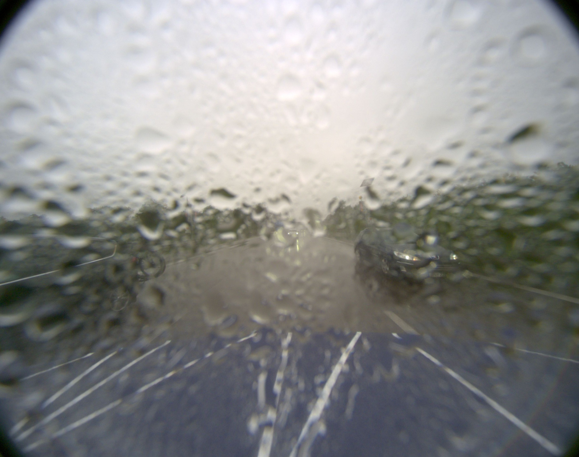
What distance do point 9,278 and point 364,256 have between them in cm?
845

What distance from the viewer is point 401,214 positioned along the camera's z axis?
2183 inches

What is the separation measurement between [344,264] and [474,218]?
554 cm

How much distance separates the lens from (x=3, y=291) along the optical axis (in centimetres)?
267

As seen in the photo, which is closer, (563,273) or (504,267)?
(563,273)

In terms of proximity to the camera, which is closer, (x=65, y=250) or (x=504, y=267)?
(x=65, y=250)

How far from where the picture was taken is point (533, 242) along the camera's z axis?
579cm

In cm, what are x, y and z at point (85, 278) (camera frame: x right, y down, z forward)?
(-323, 76, 320)

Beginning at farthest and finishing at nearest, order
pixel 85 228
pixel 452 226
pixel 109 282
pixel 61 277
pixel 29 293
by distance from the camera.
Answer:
pixel 85 228
pixel 452 226
pixel 109 282
pixel 61 277
pixel 29 293

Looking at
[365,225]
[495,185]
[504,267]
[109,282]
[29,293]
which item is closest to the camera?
[29,293]

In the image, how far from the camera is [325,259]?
10.6 metres

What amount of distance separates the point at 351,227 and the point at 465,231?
1598 centimetres

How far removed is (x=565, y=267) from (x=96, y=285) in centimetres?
993

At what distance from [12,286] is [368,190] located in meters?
22.0

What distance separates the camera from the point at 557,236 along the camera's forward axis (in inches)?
214

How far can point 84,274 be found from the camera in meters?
3.27

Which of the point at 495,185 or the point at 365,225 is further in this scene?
the point at 495,185

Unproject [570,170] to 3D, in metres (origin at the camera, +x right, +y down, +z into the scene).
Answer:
(29.14, -6.29, 21.14)

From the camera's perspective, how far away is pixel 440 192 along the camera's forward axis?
42.3 meters

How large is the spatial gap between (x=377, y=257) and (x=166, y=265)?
6.79 metres

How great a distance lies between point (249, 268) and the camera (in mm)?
8907

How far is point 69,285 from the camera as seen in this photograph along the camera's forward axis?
9.72 ft

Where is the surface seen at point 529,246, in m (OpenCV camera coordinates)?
(6.57, 0.43, 5.59)
